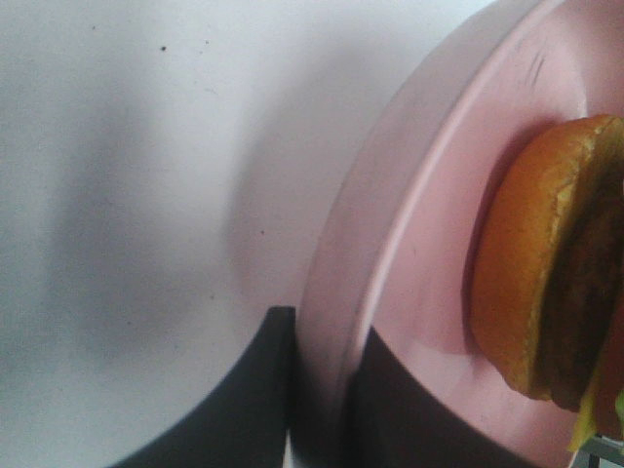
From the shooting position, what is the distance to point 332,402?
8.5 centimetres

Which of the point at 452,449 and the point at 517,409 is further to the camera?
the point at 517,409

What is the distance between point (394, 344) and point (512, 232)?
0.167ft

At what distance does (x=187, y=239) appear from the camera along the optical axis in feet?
0.502

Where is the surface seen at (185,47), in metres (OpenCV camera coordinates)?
(-0.039, -0.051, 0.150)

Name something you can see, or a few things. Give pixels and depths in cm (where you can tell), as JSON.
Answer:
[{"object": "pink plate", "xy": [418, 225]}, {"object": "burger", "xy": [546, 262], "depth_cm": 14.1}]

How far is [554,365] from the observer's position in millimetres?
145

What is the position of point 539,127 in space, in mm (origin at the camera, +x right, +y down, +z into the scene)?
(72, -28, 156)

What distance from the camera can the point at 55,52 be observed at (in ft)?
0.409

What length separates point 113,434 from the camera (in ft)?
0.457

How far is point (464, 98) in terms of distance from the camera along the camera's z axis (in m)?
0.082

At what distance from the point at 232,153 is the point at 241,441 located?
112 millimetres

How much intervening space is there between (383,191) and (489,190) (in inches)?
3.18

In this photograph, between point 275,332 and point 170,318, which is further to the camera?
point 170,318

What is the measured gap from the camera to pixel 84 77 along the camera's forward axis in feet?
0.426

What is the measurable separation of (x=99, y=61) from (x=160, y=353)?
8.5 cm

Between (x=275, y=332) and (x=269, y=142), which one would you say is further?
(x=269, y=142)

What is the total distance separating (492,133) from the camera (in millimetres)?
142
